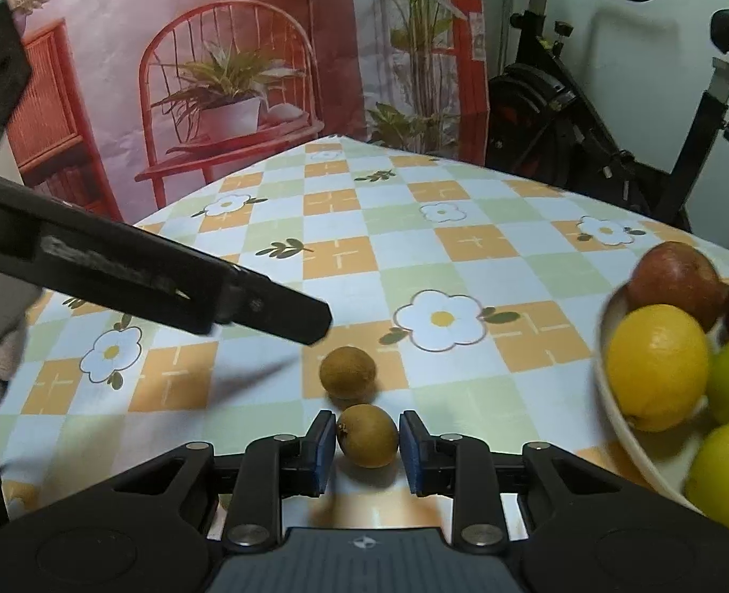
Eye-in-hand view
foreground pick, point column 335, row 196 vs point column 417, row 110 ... point column 335, row 196
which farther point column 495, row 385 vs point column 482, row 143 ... point column 482, row 143
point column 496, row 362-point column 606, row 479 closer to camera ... point column 606, row 479
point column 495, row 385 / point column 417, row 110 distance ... 94.3 cm
